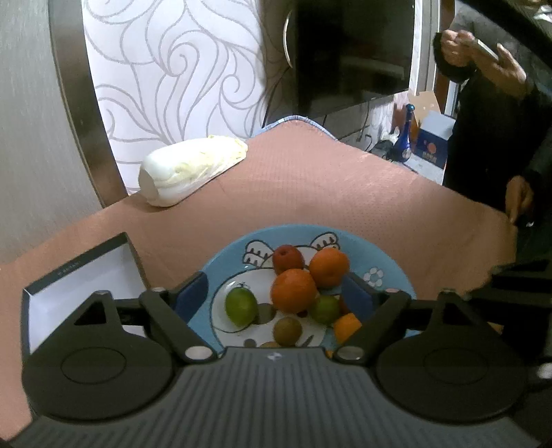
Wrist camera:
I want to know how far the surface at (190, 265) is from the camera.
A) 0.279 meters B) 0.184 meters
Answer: A) 0.279 meters
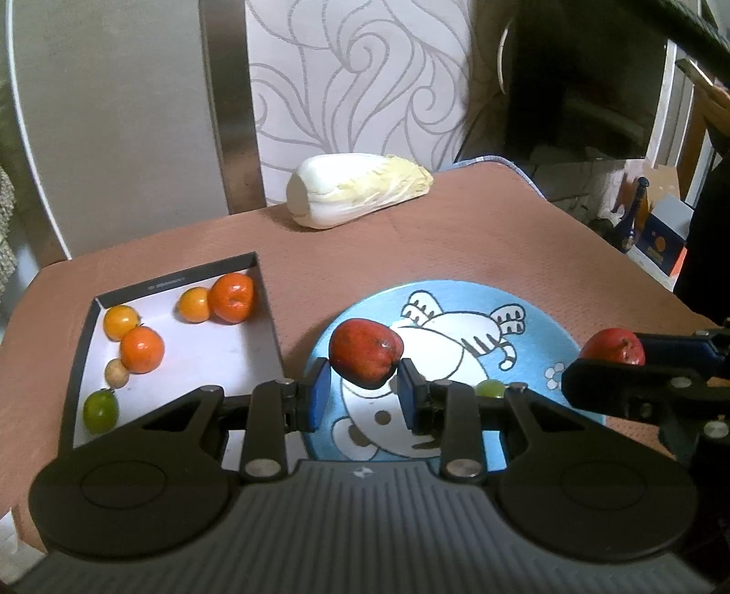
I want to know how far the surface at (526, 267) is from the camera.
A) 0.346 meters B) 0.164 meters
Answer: A) 0.346 meters
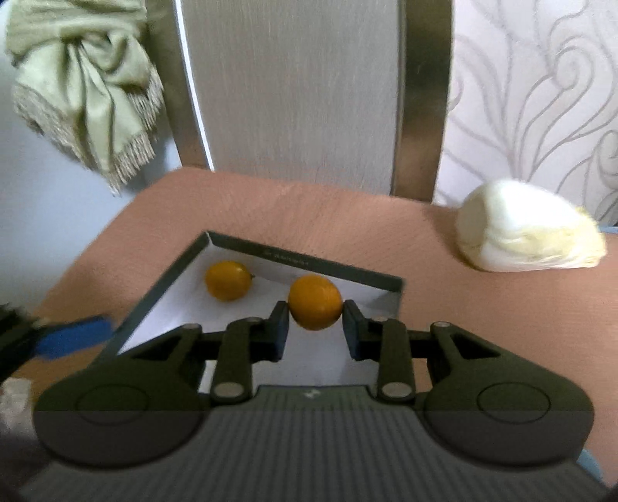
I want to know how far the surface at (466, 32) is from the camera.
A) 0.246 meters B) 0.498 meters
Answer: A) 0.246 meters
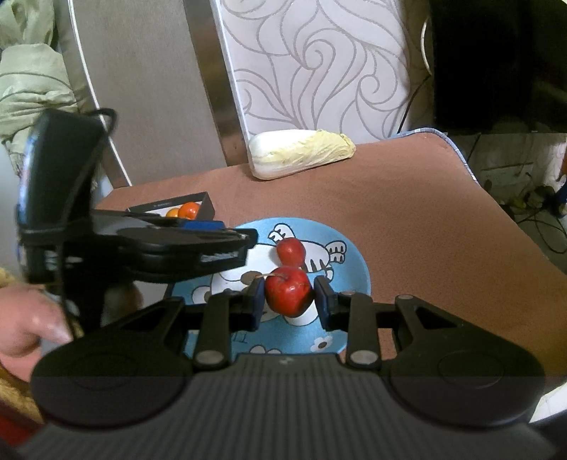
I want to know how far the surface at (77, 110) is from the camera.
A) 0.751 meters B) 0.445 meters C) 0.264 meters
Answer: B) 0.445 meters
